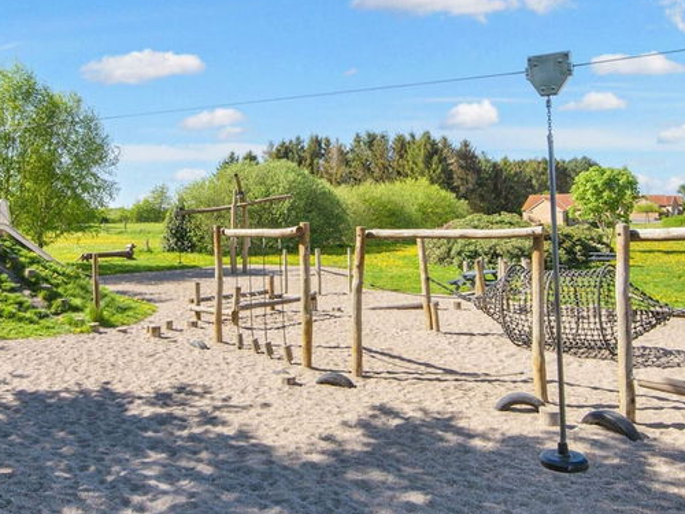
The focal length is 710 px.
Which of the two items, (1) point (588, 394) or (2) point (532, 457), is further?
(1) point (588, 394)

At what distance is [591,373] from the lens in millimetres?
10411

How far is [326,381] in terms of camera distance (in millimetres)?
9434

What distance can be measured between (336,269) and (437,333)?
13008 mm

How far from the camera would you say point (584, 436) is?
7.48 metres

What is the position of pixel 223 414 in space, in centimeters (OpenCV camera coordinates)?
(-135, 179, 806)

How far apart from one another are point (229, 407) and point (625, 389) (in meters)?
4.37

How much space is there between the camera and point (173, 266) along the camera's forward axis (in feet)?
92.5

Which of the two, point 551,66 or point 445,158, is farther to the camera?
point 445,158

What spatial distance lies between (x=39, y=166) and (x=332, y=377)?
64.3 feet

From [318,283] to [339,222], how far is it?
23.8m

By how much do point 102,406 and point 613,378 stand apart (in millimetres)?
6759

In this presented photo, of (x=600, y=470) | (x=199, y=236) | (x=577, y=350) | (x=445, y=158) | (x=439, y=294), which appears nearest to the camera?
(x=600, y=470)

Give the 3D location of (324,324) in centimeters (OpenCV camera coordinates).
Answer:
(-39, 138, 1472)

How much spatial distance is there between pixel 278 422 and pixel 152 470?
177cm

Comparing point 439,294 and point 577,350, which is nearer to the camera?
point 577,350

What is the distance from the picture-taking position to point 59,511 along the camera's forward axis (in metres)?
5.39

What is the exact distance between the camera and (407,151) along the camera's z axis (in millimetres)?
69547

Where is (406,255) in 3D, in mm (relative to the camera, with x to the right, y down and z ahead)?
(3203, -75, 36746)

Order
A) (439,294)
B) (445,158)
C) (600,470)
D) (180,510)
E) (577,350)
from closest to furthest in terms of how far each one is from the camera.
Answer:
(180,510) < (600,470) < (577,350) < (439,294) < (445,158)

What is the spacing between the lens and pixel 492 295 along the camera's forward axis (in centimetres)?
1159

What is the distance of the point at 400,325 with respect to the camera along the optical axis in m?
14.4

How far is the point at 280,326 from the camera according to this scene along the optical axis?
14.6 m
